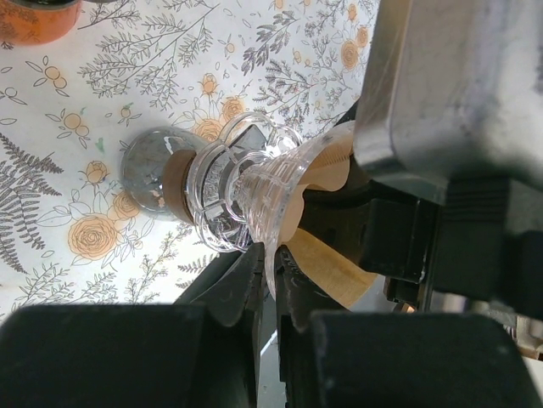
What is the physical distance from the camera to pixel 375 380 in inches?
1.34

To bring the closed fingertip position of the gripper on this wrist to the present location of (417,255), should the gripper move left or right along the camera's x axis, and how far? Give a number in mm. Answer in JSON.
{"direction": "right", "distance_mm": 43}

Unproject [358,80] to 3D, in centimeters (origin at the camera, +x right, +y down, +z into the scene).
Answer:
(12.9, -19.1, 49.7)

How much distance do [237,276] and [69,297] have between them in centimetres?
25.5

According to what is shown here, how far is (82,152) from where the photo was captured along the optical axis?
27.3 centimetres

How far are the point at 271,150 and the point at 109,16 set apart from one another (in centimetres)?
18.8

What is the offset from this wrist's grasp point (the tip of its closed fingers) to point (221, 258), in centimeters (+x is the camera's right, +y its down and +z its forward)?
(-5.8, 4.1, 24.0)

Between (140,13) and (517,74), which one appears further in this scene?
(140,13)

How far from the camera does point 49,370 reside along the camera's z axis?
30mm

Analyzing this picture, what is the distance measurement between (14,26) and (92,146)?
0.09 meters

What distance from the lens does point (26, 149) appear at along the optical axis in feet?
0.81

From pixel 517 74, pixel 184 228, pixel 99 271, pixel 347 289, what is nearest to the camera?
pixel 517 74

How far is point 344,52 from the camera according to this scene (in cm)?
46.5

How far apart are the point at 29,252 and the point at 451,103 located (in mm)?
313

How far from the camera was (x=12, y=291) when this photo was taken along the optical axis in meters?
0.26

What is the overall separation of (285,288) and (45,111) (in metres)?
0.25

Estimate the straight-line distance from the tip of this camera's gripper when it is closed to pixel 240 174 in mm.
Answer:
63

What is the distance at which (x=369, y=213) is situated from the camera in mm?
99

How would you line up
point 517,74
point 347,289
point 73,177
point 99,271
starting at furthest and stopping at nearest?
point 99,271 → point 73,177 → point 347,289 → point 517,74

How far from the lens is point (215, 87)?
34.3 cm

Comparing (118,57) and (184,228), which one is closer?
(118,57)

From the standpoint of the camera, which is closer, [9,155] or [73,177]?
[9,155]

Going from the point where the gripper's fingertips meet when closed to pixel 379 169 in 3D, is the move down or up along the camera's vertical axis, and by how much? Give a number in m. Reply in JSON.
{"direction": "up", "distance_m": 0.025}

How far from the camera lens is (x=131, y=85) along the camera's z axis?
0.947 feet

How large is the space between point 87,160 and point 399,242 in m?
0.27

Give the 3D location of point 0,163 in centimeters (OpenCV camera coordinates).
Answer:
(-19.9, -3.2, 23.9)

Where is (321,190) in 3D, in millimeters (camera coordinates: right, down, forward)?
(22, -7, 152)
